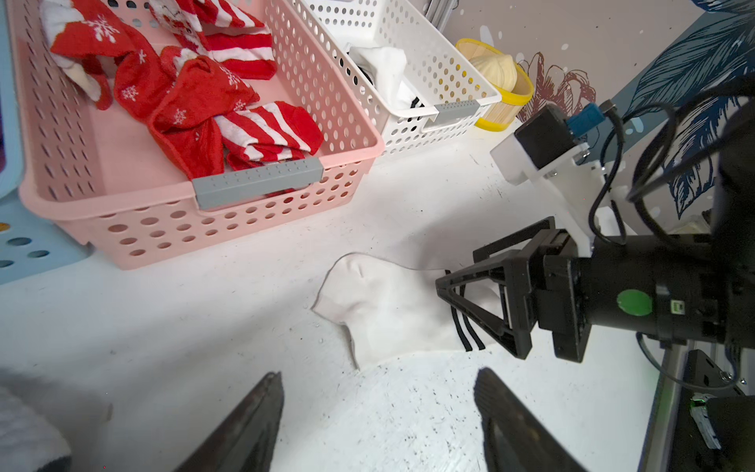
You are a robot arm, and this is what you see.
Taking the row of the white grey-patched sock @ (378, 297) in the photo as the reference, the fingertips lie below it.
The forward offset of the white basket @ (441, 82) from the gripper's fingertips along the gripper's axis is 42 centimeters.
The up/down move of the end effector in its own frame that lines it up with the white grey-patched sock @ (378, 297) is 7 centimeters down.
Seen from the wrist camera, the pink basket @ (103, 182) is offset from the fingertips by 22 centimeters to the left.
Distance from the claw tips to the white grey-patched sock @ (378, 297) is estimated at 14 centimeters.
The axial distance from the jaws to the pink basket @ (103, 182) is 14 centimeters.
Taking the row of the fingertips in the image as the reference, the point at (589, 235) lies above it.
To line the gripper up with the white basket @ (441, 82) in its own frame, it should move 11 centimeters to the right and 9 centimeters up.
